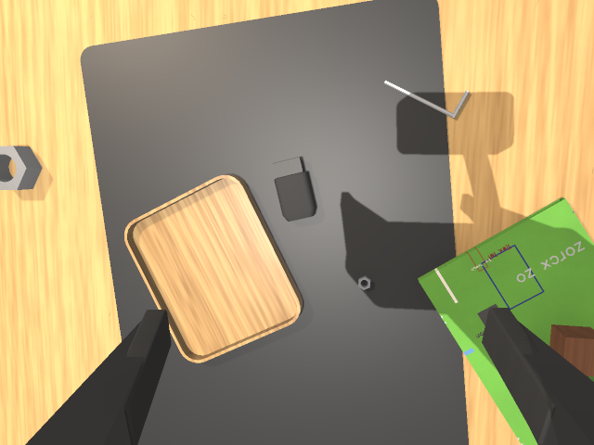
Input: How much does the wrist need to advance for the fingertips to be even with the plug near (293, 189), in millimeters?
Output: approximately 259 mm
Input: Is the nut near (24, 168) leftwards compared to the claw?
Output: yes
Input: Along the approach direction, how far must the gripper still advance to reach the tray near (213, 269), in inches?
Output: approximately 10.2 in
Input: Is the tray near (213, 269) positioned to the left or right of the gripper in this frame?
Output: left
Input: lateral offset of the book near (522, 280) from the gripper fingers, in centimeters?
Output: 16.9 cm to the right
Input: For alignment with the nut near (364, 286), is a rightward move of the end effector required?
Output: yes
